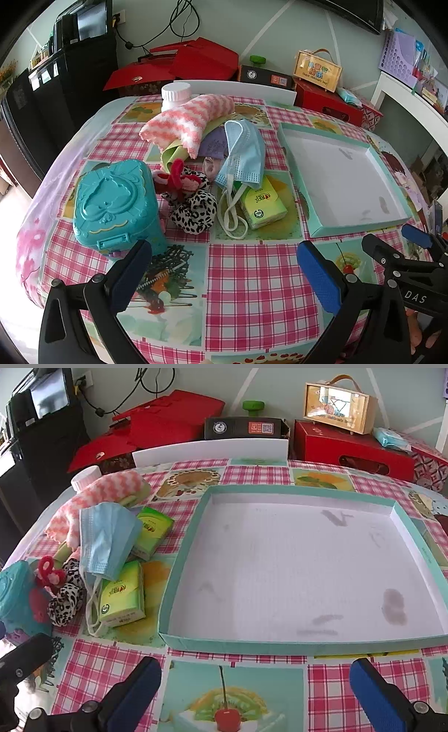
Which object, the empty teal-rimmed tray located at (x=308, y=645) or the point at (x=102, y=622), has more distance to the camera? the point at (x=102, y=622)
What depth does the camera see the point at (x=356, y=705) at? about 4.8 inches
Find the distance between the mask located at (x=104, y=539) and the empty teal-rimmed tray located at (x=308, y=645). about 8.4 inches
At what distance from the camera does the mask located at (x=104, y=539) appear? about 8.3 inches
